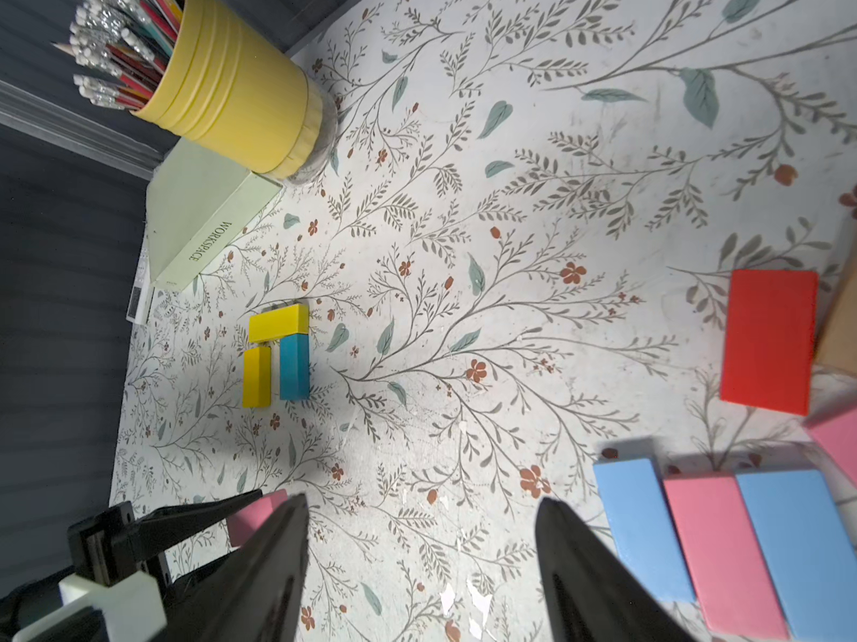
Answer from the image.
A bar sliding in from the left side of the image would reach which one last, the teal block located at (294, 367) or the spare blocks located at (768, 341)? Answer: The spare blocks.
Suppose a hand presses on the camera-view right side of the teal block located at (294, 367) and shoves it sideways; will the teal block located at (294, 367) go toward the gripper or away from the gripper? Answer: Away from the gripper.
If this photo were flipped top to bottom, which half would the spare blocks located at (768, 341) appear in, left or right? Answer: Right.
